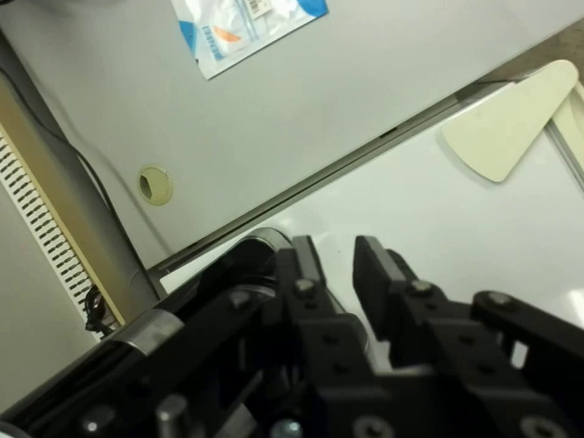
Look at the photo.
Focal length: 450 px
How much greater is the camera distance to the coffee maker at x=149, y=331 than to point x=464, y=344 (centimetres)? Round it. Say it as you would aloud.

Twenty centimetres.

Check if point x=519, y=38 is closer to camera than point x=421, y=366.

No.

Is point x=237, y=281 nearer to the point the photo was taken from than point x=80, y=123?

Yes.

